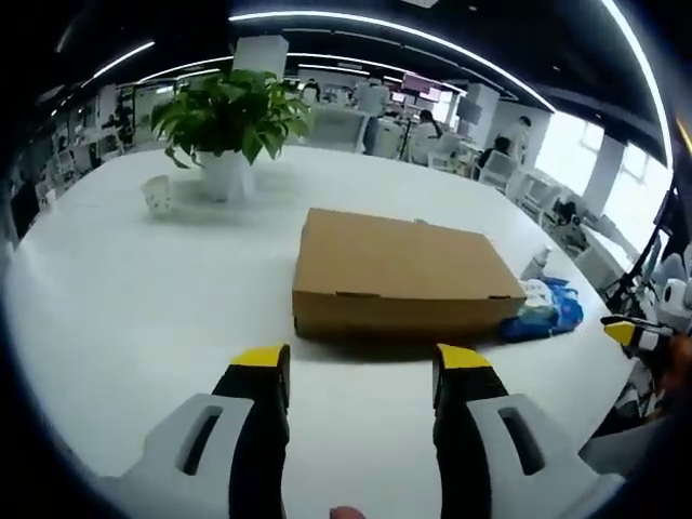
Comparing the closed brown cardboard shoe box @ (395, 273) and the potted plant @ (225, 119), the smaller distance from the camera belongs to the closed brown cardboard shoe box.
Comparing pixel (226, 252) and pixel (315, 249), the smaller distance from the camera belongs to pixel (315, 249).
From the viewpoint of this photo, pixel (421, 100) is 2967 millimetres away.
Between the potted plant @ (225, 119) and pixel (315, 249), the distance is 324 millimetres.
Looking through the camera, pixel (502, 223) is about 683 millimetres away.
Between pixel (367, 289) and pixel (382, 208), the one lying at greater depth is pixel (382, 208).
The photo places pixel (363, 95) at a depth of 2298 millimetres.
